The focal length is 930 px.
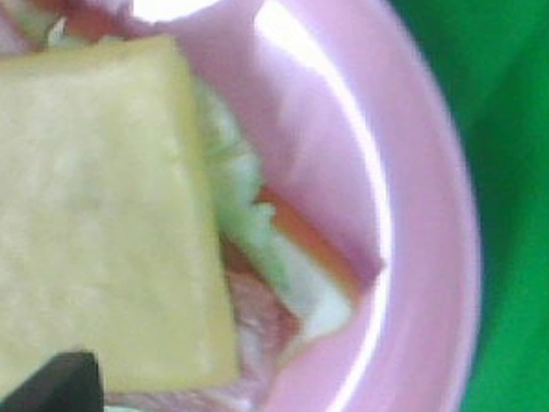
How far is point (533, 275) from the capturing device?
0.793 ft

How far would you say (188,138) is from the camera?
8.26 inches

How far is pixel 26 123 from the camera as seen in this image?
210mm

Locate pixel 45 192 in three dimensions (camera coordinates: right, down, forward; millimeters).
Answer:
(-52, -3, 214)

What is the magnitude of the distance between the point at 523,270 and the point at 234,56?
0.094m

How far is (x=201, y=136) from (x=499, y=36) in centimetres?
7.9

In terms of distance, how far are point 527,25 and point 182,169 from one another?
0.303ft

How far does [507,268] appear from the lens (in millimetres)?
242

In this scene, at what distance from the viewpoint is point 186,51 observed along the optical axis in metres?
0.232

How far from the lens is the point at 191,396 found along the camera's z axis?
8.82 inches

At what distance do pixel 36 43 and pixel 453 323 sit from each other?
4.54 inches

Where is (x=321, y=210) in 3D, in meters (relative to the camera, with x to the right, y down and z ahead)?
(0.012, 0.001, 0.238)

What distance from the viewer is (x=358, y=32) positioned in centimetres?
21.1

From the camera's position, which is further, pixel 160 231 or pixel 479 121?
pixel 479 121

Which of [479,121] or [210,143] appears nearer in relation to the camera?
[210,143]

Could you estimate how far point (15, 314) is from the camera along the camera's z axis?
0.225 m

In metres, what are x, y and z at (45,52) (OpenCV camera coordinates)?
(-0.050, -0.034, 0.207)

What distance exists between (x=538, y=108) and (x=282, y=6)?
6.9 cm

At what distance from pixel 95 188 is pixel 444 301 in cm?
8.6

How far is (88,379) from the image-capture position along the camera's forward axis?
0.113 meters
